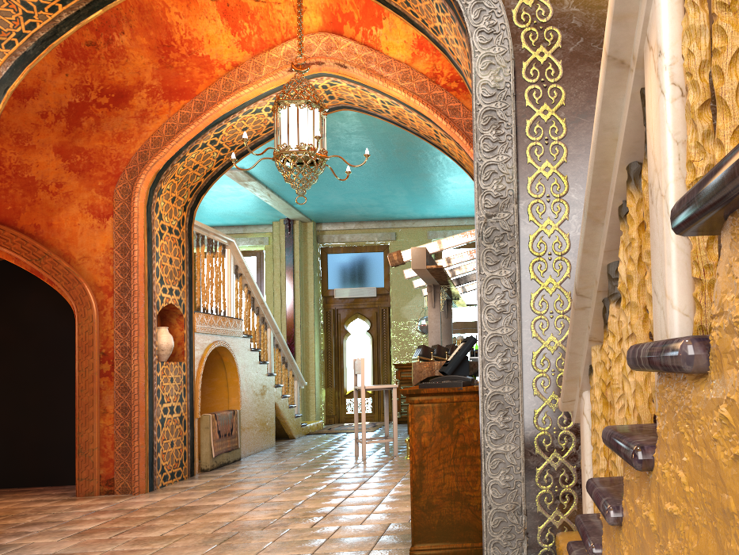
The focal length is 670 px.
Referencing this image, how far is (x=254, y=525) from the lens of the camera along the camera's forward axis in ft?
17.8

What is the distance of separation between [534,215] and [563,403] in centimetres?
141

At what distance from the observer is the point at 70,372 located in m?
8.70

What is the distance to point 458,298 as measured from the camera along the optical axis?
11.7 metres

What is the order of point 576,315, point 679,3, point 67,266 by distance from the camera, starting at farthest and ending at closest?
point 67,266, point 576,315, point 679,3

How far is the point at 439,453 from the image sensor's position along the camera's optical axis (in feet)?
12.9

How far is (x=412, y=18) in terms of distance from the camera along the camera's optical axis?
17.2 ft

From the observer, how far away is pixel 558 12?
4048mm

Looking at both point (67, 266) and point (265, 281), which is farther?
point (265, 281)

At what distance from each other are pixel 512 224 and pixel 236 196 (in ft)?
33.3

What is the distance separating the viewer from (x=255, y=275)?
16.0 m

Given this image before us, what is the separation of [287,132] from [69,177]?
2832 mm

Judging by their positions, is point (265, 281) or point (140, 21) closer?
point (140, 21)

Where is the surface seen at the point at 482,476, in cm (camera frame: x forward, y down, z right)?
(369, 111, 64)

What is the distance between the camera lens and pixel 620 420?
6.32ft

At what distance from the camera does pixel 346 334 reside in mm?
15480

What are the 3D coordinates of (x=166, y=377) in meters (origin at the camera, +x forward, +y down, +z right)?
(8.11, 1.13, -2.16)

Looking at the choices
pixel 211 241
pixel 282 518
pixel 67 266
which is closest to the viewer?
pixel 282 518

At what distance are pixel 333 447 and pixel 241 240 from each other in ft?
22.0

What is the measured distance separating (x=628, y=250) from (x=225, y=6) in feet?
22.2

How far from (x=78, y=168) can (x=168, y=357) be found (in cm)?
217

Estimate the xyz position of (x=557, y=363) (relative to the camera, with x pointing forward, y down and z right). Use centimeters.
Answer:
(377, 49, 108)

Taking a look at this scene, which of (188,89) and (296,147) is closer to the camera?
(296,147)
